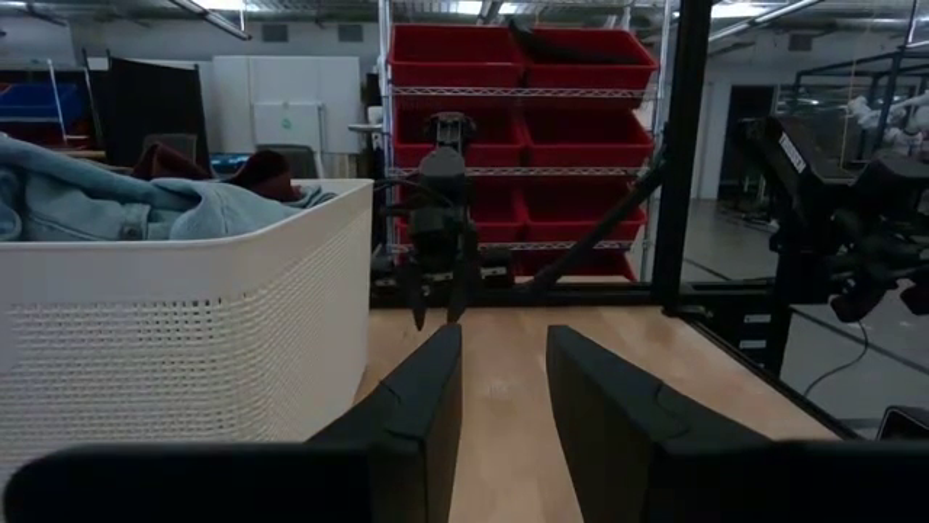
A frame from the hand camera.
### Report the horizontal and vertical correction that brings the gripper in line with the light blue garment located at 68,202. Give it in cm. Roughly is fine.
22 cm left / 0 cm up.

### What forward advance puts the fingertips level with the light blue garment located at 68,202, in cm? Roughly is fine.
Roughly 15 cm.

